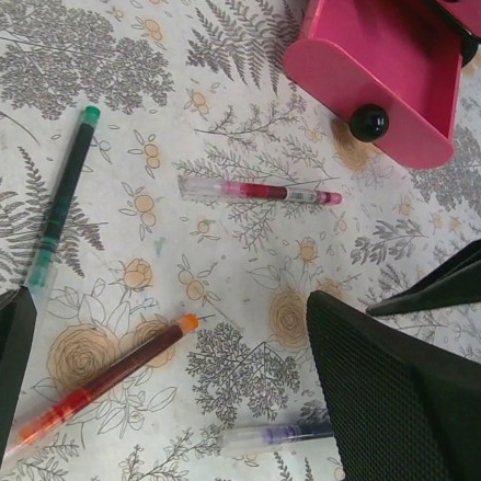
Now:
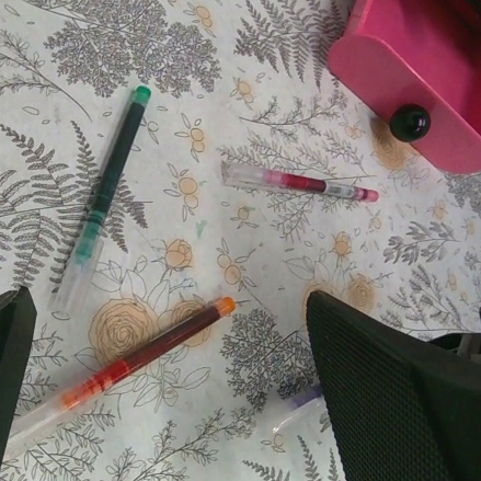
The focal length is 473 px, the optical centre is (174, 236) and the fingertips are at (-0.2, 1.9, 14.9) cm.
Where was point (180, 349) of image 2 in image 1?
[144, 370]
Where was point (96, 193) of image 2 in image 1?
[48, 219]
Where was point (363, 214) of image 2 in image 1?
[327, 217]
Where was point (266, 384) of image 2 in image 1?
[236, 398]
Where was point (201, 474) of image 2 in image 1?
out of view
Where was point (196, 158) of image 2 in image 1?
[152, 174]
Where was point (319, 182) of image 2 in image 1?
[280, 189]
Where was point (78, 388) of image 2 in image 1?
[37, 421]
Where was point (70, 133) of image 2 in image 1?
[18, 159]
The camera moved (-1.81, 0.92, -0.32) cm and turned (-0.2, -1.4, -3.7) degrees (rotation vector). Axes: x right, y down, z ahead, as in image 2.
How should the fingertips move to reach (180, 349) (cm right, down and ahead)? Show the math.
Match in image 1: (144, 370)
Lens distortion: small
With the camera's turn undone = (144, 370) rotated by (0.2, 1.4, 3.7) degrees = (147, 366)
Disparity in x = 147 - 180 = -33 px
Pixels from centre = 147 - 174 = -27 px
Depth = (focal length × move right - pixels from centre × move ahead) / disparity = (473 × (-1.81) - (-27) × (-0.32)) / (-33) = (-856.13 - 8.64) / (-33) = -864.77 / (-33) = 26.2 cm
Right of the camera = (x - centre x) × depth / focal length = (180 - 174) × 26.2 / 473 = 0.3 cm
Down from the camera = (y - centre y) × depth / focal length = (349 - 236) × 26.2 / 473 = 6.3 cm
Offset = (right, down, depth) - fingertips = (0.3, 6.3, 26.2) - (-0.2, 1.9, 14.9) = (0.5, 4.4, 11.3) cm
If I closed now, would that point be between the fingertips? no
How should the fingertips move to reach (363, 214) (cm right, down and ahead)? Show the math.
Match in image 1: (327, 217)
Lens distortion: small
With the camera's turn undone = (327, 217) rotated by (0.2, 1.4, 3.7) degrees = (341, 226)
Disparity in x = 341 - 363 = -22 px
Pixels from centre = 341 - 174 = 167 px
Depth = (focal length × move right - pixels from centre × move ahead) / disparity = (473 × (-1.81) - 167 × (-0.32)) / (-22) = (-856.13 - (-53.44)) / (-22) = -802.69 / (-22) = 36.5 cm
Right of the camera = (x - centre x) × depth / focal length = (363 - 174) × 36.5 / 473 = 14.6 cm
Down from the camera = (y - centre y) × depth / focal length = (214 - 236) × 36.5 / 473 = -1.7 cm
Offset = (right, down, depth) - fingertips = (14.6, -1.7, 36.5) - (-0.2, 1.9, 14.9) = (14.8, -3.6, 21.6) cm
If I closed now, would that point be between the fingertips? no
